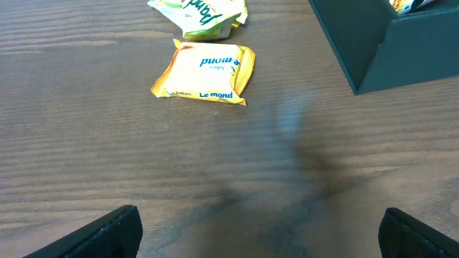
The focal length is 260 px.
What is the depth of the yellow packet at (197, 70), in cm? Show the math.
Actual size ≈ 7.0 cm
Edge pixels: (168, 68), (249, 76)
Size in pixels = sqrt((249 - 168)^2 + (76 - 68)^2) = 81 px
Depth = focal length * actual size / size in pixels = 260 * 7.0 / 81 = 22.5 cm
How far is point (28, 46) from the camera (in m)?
0.278
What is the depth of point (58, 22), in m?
0.297
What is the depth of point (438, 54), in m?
0.201
